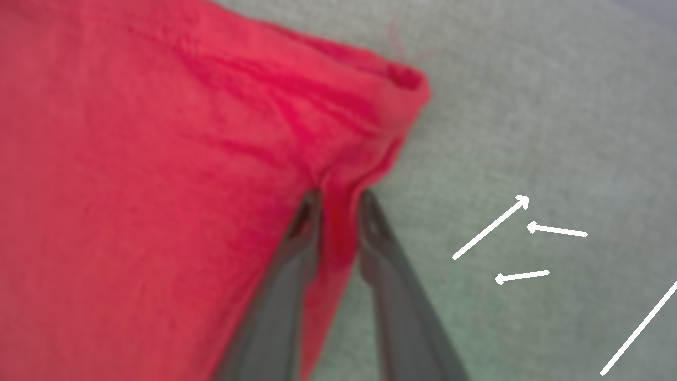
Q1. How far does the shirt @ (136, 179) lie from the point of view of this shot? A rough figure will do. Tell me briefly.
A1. Around 86 mm.

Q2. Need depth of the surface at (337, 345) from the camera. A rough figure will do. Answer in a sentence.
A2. The camera is 92 mm from the surface at (337, 345).

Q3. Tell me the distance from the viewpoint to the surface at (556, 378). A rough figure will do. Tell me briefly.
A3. About 100 mm.

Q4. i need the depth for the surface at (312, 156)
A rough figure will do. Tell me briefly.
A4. Around 87 mm.

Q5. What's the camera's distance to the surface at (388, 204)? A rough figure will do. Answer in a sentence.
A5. It's roughly 89 mm from the lens.

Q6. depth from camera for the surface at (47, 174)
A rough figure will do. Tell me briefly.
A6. About 84 mm.

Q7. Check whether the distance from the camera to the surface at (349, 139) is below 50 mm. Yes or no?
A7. No.

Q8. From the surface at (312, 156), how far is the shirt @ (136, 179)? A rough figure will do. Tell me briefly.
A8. Somewhere around 54 mm.

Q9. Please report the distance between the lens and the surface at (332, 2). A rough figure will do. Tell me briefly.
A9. 89 mm, roughly.

